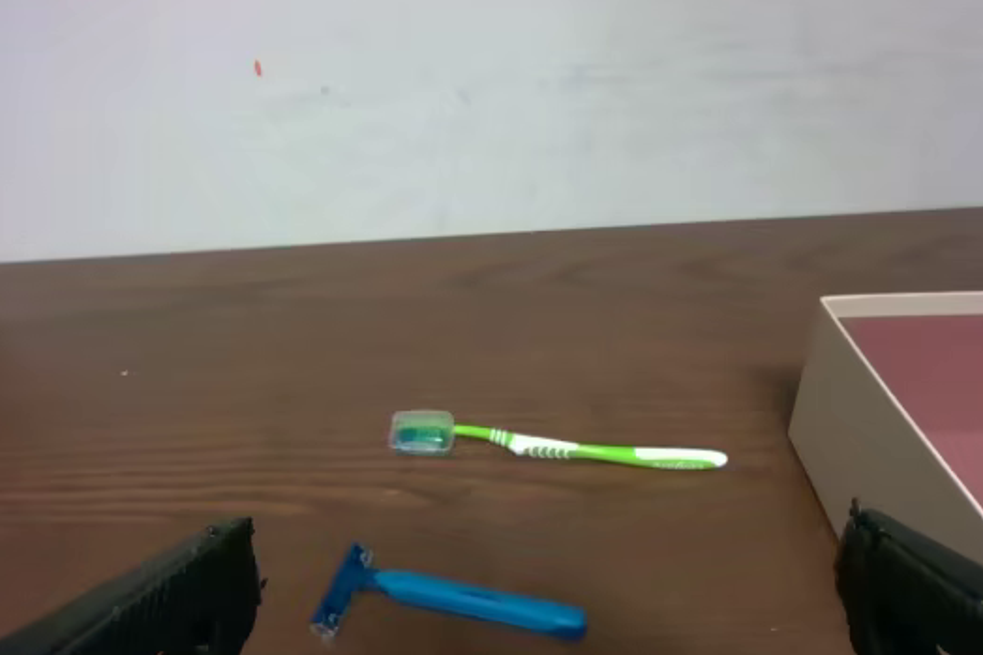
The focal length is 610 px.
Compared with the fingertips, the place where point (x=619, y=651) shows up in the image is lower.
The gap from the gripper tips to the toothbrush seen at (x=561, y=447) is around 25.2 cm.
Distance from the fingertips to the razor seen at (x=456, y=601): 18.6 cm.
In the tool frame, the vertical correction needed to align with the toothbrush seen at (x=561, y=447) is 13.9 cm down.
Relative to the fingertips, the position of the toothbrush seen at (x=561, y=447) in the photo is higher.
